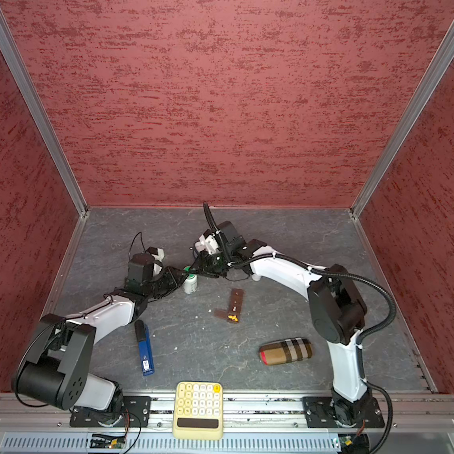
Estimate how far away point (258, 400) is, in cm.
79.2
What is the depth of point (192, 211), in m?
1.241
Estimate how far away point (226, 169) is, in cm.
110.8
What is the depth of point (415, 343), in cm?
92.5
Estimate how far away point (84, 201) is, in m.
1.256
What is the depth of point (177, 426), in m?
0.720
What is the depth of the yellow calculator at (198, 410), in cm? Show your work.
Edges: (173, 410), (223, 410)
Physical size ≈ 12.9 cm
Apparent size = 223 - 173 = 50 px
Focal length ≈ 290 px
Distance = focal length × physical size / apparent size = 290 × 12.9 / 50 = 74.8 cm
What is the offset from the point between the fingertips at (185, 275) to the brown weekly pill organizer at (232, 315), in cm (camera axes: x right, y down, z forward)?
15.3, 13.1, 1.4
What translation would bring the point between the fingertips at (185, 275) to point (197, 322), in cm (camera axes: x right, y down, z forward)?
3.9, 15.3, 1.1
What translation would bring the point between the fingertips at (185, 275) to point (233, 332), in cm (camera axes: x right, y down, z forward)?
15.2, 18.0, -0.7
